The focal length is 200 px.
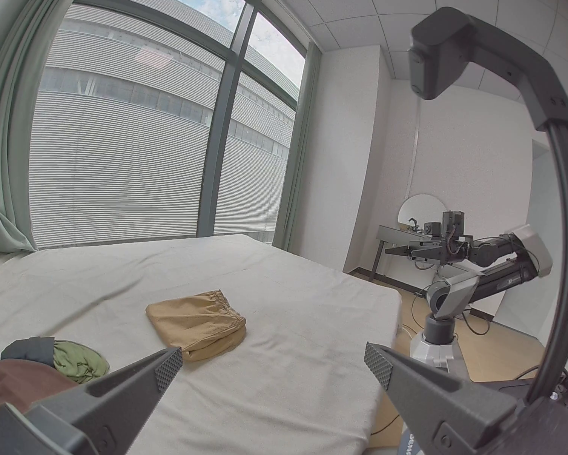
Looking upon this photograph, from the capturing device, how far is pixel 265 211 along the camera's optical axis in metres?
2.188

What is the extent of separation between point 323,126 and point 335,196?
0.865 m

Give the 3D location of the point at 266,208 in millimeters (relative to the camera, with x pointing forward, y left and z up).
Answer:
(2197, 192, 218)

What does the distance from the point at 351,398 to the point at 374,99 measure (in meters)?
2.591

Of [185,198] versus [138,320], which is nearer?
[138,320]

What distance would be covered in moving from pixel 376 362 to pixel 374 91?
8.746 feet

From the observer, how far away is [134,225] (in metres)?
1.130

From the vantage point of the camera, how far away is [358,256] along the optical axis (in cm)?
254.6

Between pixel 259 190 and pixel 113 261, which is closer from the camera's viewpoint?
pixel 113 261

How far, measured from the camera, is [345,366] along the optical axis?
0.450 m

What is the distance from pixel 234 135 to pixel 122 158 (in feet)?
3.135

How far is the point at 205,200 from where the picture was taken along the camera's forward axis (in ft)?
5.204

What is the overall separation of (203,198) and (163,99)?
33.15 inches

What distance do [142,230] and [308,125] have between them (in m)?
2.107

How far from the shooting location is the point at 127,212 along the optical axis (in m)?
1.079

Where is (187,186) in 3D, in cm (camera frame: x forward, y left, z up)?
(147.4, 77.4, 34.6)

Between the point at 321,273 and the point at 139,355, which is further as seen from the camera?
the point at 321,273

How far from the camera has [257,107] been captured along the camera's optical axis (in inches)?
71.25

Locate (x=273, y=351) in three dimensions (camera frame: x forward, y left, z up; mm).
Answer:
(470, 25, -338)

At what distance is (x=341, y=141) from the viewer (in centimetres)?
212.3

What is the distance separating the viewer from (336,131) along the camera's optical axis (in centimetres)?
214.4

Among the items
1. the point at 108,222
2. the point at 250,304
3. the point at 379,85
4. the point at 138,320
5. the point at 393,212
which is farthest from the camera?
the point at 393,212

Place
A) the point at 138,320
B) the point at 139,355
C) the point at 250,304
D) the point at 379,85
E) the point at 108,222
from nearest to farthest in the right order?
1. the point at 139,355
2. the point at 138,320
3. the point at 250,304
4. the point at 108,222
5. the point at 379,85
